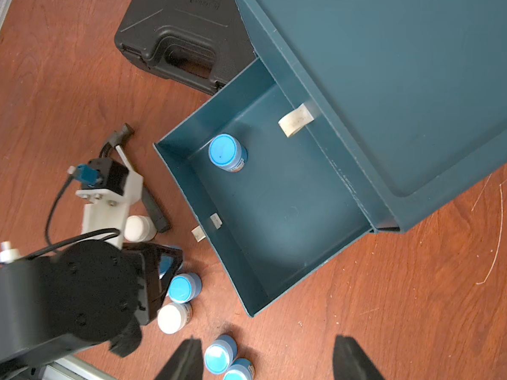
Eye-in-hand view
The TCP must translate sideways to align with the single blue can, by 5.3 cm to the left.
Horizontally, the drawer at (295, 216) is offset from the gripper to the right.
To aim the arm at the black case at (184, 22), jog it 11.9 cm to the left and 10.9 cm up.
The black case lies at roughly 37.4 cm from the camera.
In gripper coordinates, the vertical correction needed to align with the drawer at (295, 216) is 8.1 cm down.
